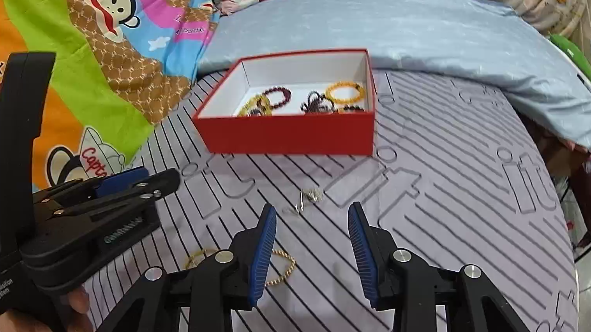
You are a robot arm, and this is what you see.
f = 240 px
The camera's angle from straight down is 41 deg.
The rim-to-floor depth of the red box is 6.2 centimetres.
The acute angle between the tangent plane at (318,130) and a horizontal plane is 90 deg.
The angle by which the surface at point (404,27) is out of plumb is 89 deg.
